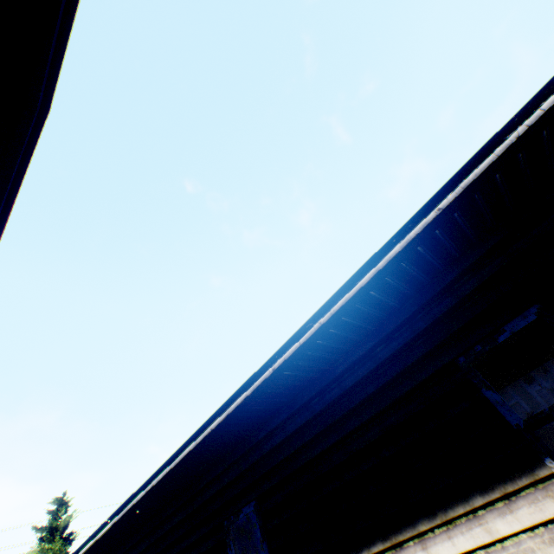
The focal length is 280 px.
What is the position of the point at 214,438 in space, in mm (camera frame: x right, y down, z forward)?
(-1078, 2773, 4758)

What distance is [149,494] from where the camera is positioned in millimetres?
5137

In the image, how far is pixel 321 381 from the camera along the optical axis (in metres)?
4.46

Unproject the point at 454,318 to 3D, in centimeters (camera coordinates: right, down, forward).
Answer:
(215, 50, 337)

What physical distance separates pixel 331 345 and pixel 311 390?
1082 millimetres

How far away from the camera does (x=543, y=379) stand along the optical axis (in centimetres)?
967

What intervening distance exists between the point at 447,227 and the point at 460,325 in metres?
1.20

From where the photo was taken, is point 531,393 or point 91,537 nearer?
point 91,537

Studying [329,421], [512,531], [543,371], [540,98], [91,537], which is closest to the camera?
[540,98]

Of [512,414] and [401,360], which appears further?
[401,360]

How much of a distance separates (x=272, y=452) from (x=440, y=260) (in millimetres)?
4057

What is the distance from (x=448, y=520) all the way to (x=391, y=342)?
6.21 feet

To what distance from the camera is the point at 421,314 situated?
3654 mm

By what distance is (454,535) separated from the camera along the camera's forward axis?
280 cm

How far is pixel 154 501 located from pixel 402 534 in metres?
5.30

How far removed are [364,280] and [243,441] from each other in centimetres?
420

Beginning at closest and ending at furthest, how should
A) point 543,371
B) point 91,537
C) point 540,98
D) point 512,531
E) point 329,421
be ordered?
point 540,98
point 512,531
point 329,421
point 91,537
point 543,371

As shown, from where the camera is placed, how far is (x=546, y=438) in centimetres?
921

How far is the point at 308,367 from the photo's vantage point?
164 inches

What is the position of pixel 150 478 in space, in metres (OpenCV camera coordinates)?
(-2.24, 3.55, 4.89)

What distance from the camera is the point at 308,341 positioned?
11.1 ft

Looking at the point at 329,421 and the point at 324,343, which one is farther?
the point at 329,421

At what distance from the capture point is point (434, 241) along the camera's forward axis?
3.14 meters
